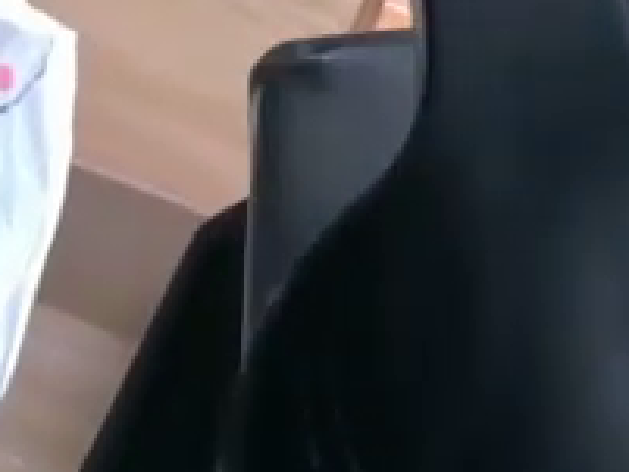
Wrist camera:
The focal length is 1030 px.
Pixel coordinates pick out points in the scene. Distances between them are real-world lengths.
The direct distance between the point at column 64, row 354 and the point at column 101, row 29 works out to 10.4 inches.
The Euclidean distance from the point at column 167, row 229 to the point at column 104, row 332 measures 4.4 inches.
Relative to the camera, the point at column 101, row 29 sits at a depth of 32.0 inches.
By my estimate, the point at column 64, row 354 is 33.5 inches from the camera.
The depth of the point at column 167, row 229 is 33.7 inches.
